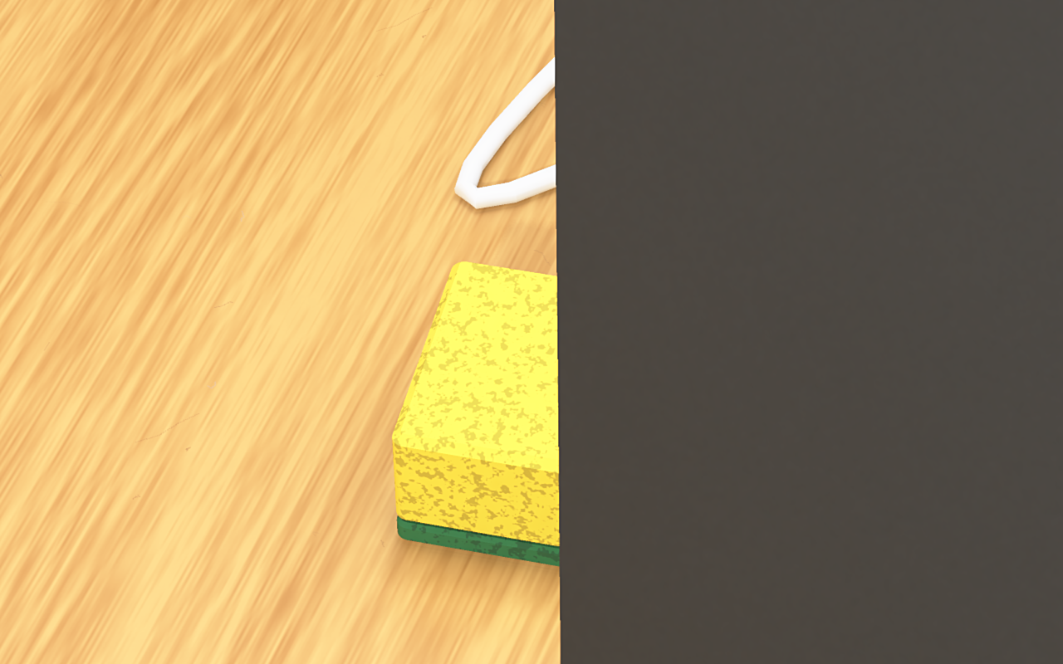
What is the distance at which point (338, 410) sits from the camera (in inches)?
35.41

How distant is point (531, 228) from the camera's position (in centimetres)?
94.1

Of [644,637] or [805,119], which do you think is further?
[644,637]

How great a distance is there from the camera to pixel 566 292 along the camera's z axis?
1.965 feet

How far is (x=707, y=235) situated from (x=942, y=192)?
0.215 ft

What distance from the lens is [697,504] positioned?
1.948 feet

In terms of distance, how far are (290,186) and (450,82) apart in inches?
2.15

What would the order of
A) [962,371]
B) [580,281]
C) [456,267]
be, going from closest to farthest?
[962,371]
[580,281]
[456,267]

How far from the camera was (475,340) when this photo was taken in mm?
867

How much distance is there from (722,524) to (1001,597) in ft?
0.239

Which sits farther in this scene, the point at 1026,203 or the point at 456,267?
the point at 456,267

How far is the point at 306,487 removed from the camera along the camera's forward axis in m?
0.883

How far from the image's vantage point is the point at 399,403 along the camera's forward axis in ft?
2.955

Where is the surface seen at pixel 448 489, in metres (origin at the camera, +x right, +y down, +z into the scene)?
(-0.019, 0.035, 0.854)

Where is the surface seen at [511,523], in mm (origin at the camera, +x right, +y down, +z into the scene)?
(-5, 43, 857)

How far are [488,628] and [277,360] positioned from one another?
0.098 metres

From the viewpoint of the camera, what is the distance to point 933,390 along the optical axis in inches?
20.33

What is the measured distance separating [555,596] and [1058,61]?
41.7 centimetres

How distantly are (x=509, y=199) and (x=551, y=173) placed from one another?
1.3cm

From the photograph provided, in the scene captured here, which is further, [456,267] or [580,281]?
[456,267]

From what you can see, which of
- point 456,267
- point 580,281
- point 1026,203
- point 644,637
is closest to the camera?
point 1026,203

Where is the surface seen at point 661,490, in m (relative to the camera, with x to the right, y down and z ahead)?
(0.020, 0.025, 0.602)

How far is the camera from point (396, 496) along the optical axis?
86.1 centimetres
